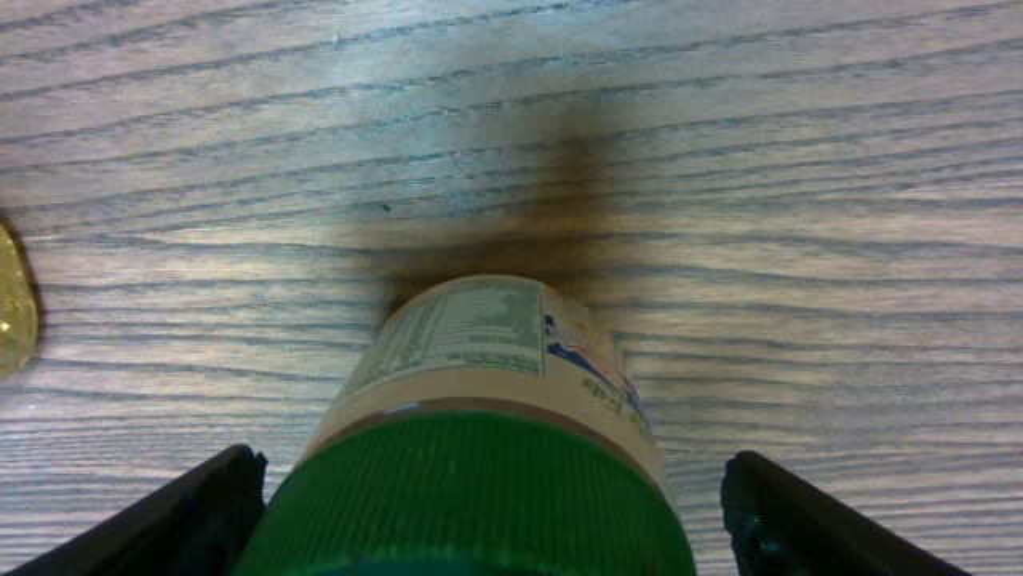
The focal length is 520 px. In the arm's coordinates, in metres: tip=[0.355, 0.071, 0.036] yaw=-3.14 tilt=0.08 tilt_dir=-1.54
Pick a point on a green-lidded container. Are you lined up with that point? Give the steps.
Green-lidded container: pixel (477, 471)
Spot straight below the gripper: (507, 361)
Error right in the picture ≈ -0.003 m
Error up in the picture ≈ 0.025 m, ignoring height (the point only appears below the landing spot because of the viewpoint)
Picture right, in the arm's axes = (cos(yaw), sin(yaw)) = (cos(-3.14), sin(-3.14)) = (-1.000, -0.002)
Picture up, in the arm's axes = (-sin(yaw), cos(yaw)) = (0.002, -1.000)
Move = error right × picture right + error up × picture up = -0.003 × (-1.000, -0.002) + 0.025 × (0.002, -1.000) = (0.003, -0.025) m
Goal = tip + move = (0.355, 0.071) + (0.003, -0.025) = (0.358, 0.046) m
Length of the move = √(0.003² + (-0.025)²) = 0.025 m
Lined up (within 0.02 m)? 0.025 ≥ 0.02, so no
